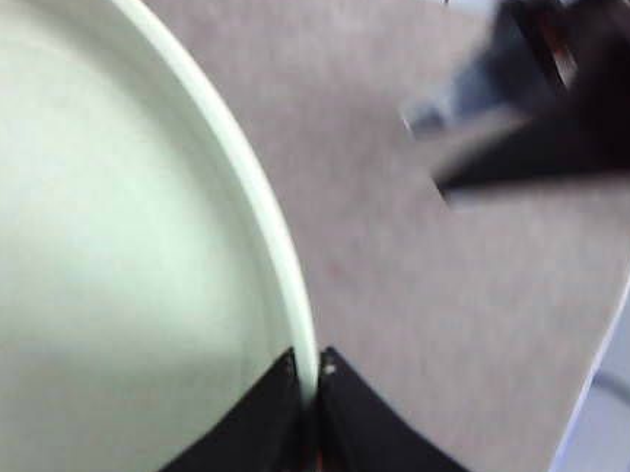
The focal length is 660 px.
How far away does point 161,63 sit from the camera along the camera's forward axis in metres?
0.124

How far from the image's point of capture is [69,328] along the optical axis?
0.167 meters

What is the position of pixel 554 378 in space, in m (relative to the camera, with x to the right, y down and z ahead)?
(0.215, 0.128, 0.598)

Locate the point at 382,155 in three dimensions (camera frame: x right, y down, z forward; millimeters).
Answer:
(78, -93, 758)

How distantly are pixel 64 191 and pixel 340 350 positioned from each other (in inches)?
18.94

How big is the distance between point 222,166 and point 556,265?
599 millimetres

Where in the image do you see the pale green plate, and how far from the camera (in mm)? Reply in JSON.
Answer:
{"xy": [21, 251], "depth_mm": 165}

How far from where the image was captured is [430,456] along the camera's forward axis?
0.089 meters

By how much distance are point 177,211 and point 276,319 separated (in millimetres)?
35

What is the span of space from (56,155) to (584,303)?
0.588 m

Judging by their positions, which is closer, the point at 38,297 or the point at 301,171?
the point at 38,297

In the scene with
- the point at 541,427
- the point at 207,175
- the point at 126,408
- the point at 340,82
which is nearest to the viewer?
the point at 207,175

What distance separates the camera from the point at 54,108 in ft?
0.501

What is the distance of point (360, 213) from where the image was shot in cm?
70.9

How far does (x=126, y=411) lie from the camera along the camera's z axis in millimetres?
166

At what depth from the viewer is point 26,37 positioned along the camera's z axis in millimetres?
148

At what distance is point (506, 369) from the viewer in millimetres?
603

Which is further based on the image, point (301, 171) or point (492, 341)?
point (301, 171)
